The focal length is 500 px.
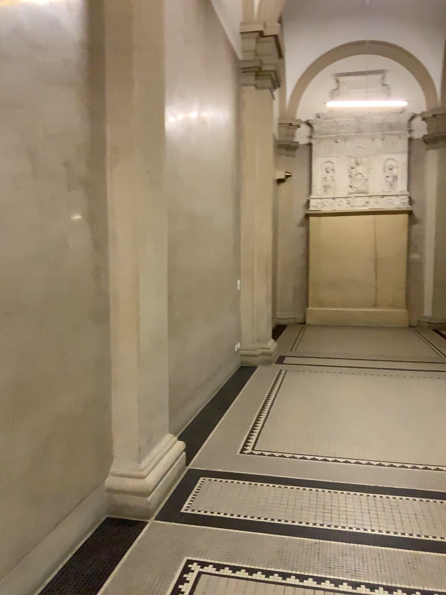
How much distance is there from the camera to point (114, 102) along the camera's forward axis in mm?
2832

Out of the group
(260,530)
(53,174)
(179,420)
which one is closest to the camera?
(53,174)

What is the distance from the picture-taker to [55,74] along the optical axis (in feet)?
7.72

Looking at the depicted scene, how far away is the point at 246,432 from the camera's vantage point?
13.9 ft

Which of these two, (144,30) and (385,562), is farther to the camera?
(144,30)

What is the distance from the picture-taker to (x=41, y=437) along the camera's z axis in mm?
2281

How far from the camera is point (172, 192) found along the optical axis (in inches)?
160

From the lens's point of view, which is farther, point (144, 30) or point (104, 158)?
point (144, 30)

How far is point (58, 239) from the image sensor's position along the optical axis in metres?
2.39

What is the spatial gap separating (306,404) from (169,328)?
67.4 inches

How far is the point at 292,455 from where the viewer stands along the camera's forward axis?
3.76m

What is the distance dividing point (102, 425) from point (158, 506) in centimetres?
60

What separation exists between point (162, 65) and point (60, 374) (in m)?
2.15

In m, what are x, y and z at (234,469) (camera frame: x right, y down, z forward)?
(0.08, 1.23, 3.52)

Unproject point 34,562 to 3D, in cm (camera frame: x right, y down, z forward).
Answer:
(-86, 121, 225)

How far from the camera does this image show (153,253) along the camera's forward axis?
3176 mm

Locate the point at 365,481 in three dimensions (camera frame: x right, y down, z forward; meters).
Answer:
(0.94, 1.24, 3.32)

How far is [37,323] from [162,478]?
4.78 ft

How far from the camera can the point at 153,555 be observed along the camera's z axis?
251cm

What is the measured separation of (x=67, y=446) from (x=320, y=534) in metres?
1.42

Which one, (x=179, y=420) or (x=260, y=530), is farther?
(x=179, y=420)

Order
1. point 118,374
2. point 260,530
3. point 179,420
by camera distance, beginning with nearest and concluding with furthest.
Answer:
point 260,530 < point 118,374 < point 179,420

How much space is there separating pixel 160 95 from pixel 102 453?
228 centimetres
